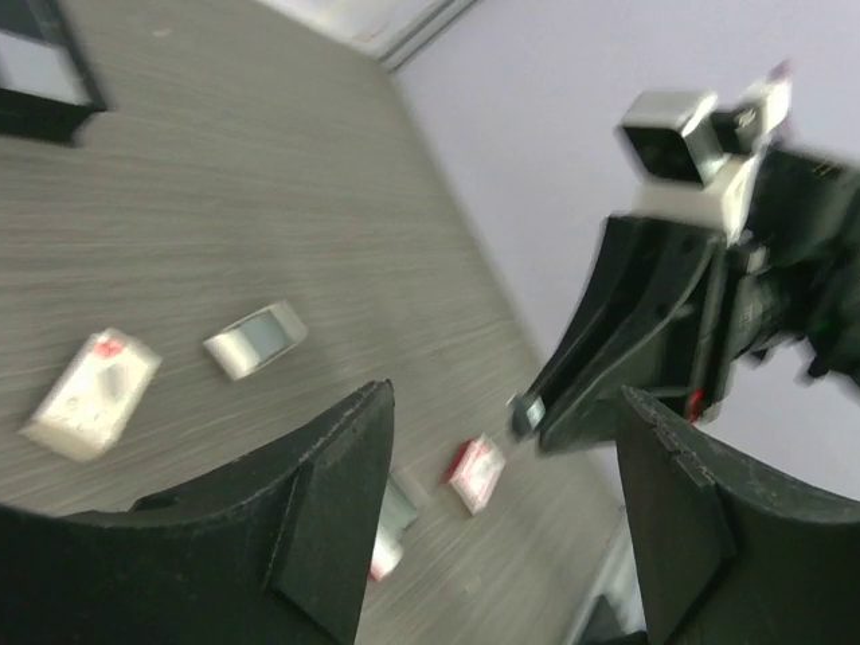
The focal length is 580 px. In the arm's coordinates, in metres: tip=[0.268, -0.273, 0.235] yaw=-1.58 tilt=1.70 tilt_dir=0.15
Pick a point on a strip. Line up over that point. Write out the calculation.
Strip: at (524, 413)
Where the gripper would land: (97, 636)
Error right in the image ~ 0.064 m
Error up in the image ~ 0.067 m
Image right, in the arm's axes = (cos(yaw), sin(yaw)) = (cos(-1.58), sin(-1.58)) = (-0.009, -1.000)
Image up, in the arm's axes = (-sin(yaw), cos(yaw)) = (1.000, -0.009)
Move = error right * image right + error up * image up = 0.064 * (-0.009, -1.000) + 0.067 * (1.000, -0.009) = (0.066, -0.065) m
New position = tip + move = (0.268, -0.273) + (0.066, -0.065) = (0.334, -0.338) m
Length of the move = sqrt(0.066**2 + (-0.065)**2) = 0.093 m
Already lined up (within 0.02 m)? 0.093 >= 0.02, so no
